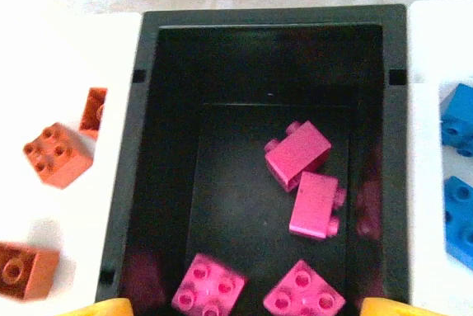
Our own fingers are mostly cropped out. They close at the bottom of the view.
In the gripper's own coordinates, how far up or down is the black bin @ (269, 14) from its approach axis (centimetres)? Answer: Go 8.1 cm up.
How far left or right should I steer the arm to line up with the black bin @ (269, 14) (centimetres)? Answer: 1.1 cm right, roughly.
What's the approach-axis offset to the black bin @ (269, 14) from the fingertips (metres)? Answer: 0.097 m along the approach axis.
